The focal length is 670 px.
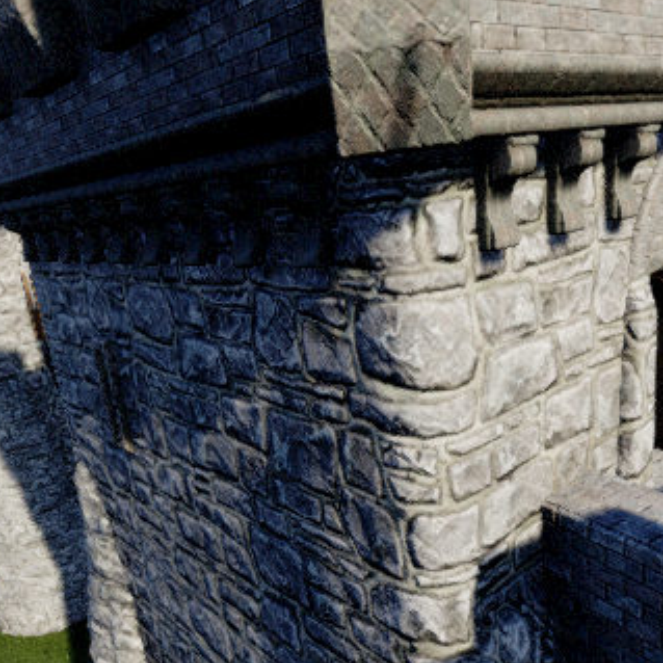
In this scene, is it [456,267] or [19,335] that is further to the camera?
[19,335]

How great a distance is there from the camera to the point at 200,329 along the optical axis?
308 inches

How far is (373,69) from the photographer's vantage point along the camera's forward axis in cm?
435

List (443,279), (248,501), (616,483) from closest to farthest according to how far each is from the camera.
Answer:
(443,279), (616,483), (248,501)

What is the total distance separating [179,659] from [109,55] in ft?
31.5

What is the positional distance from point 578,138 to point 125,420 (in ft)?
25.0

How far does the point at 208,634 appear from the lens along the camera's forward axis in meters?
9.91

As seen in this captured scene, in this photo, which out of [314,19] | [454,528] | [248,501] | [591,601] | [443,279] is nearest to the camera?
[314,19]

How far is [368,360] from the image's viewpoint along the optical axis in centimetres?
566

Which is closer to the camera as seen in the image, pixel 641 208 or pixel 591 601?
pixel 591 601

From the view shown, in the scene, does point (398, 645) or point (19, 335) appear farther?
point (19, 335)

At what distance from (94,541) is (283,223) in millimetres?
9436

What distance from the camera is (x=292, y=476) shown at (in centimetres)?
702

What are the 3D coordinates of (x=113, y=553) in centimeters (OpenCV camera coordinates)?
(-425, 436, 1256)

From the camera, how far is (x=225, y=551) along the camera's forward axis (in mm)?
8740

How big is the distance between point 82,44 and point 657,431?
896cm

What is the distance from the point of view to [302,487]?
691 cm

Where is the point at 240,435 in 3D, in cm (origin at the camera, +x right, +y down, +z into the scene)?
(-107, 124, 768)

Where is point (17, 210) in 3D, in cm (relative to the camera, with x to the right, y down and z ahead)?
(-505, -189, 1079)

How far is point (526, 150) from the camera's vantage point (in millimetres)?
5243

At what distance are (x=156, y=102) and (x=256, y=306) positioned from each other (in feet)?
6.96

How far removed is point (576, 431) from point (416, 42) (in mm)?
4321

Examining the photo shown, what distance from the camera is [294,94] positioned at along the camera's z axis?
481 cm
